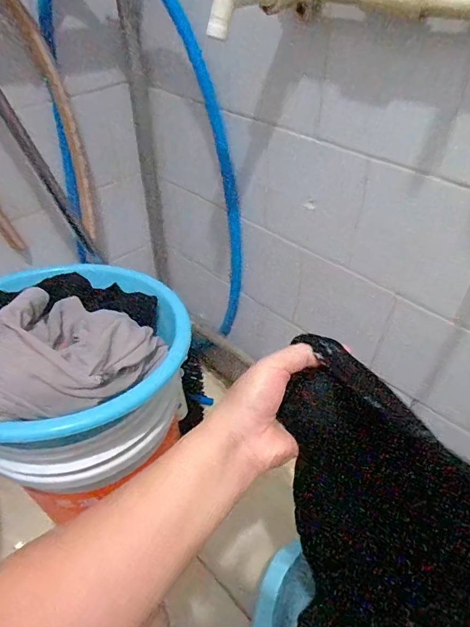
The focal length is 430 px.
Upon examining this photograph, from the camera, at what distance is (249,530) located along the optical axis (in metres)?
0.76

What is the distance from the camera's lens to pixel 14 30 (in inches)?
23.05

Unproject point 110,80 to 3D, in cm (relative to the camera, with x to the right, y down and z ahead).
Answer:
(-20.2, -37.4, 71.5)

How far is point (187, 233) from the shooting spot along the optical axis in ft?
2.80

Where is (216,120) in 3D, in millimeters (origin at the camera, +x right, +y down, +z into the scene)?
(-27, -269, 621)

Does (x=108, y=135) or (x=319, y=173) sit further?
(x=108, y=135)

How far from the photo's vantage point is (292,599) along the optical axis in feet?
1.84

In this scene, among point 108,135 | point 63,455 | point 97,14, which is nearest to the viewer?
point 63,455

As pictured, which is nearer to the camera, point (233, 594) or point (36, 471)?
point (36, 471)

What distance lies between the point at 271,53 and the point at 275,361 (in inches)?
15.49

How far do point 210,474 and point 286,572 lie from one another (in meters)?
0.38

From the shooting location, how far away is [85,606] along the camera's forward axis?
26.2 centimetres

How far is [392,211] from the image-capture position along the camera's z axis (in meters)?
0.52

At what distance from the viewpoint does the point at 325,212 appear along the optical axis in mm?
594

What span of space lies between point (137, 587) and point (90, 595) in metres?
0.03

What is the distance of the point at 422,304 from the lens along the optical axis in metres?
0.54

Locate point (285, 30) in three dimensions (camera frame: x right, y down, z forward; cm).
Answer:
(5.5, -30.7, 49.2)

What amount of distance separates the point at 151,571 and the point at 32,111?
65.7cm

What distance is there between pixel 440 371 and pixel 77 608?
0.49 meters

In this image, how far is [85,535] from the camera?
279mm

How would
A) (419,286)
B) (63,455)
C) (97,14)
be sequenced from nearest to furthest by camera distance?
(63,455) < (419,286) < (97,14)

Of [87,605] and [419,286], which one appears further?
[419,286]

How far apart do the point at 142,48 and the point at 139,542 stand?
25.99 inches
